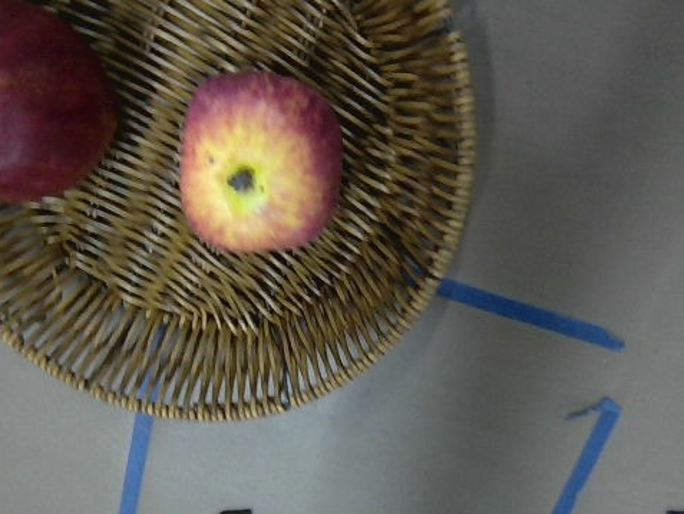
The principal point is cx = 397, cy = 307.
position of the apple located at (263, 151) wrt camera, x right, y down, z forward, units inches? -> (-2.0, -2.3, 9.8)
